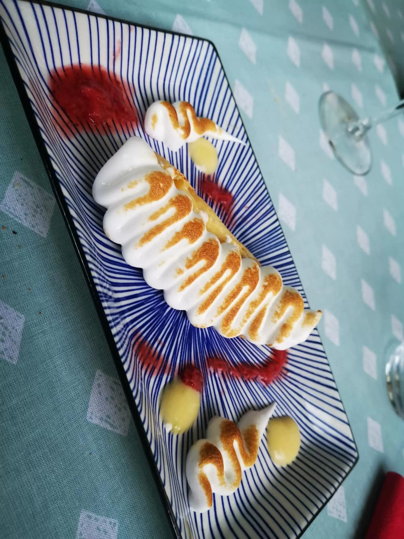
**Of the red raspberry sauce smear near (91, 97) and the wine glass base near (341, 133), which is a longer way from the camera?**
The wine glass base

**What's the distance to the small meringue quenelle near (224, 456) from the camera position?**
Around 9.6 inches

**Which object lies further away from the lens, point (320, 304) or point (103, 205)?**
Point (320, 304)

**Is the dessert on plate near (194, 251) in front of point (7, 330), as seen from the camera? Answer yes or no.**
No

